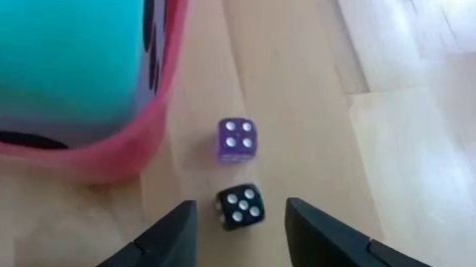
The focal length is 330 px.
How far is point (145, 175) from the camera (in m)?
0.119
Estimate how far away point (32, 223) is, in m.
0.110
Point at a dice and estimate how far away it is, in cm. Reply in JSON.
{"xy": [239, 199], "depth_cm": 10.8}
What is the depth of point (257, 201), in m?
0.108
